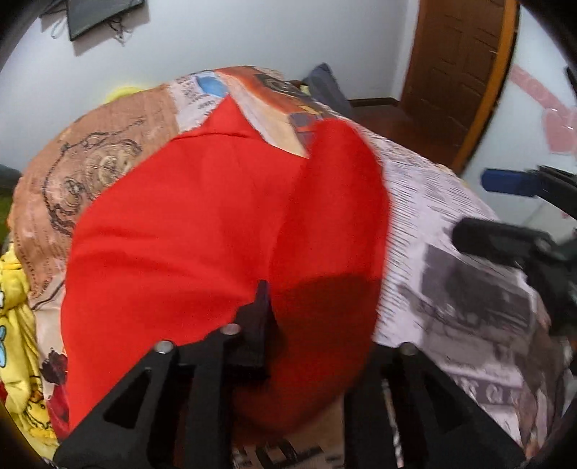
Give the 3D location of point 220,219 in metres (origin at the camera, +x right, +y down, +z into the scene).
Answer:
(-0.046, -0.009, 0.142)

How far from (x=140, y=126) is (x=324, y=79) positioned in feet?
3.752

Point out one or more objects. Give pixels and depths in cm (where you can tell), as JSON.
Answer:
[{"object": "large red garment", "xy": [224, 231], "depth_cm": 13.9}, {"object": "wooden door", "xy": [462, 69]}]

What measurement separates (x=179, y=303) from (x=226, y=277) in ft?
0.111

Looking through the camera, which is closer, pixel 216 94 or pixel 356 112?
pixel 216 94

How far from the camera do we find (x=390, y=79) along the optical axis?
4.801 ft

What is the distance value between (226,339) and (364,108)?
1983mm

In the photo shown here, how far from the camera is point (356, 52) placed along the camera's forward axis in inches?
45.38

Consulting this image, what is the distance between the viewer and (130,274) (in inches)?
4.79

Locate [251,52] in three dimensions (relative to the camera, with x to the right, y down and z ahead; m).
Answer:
(-0.211, -0.994, 0.910)

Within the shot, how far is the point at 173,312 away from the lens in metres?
0.112

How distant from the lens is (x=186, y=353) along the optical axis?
6.5 cm

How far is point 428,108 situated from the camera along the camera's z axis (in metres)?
1.373

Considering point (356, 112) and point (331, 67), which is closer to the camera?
point (331, 67)

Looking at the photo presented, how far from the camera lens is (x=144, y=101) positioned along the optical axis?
1.168ft

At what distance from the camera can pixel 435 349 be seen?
13.0cm

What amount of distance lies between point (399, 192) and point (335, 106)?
46.53 inches
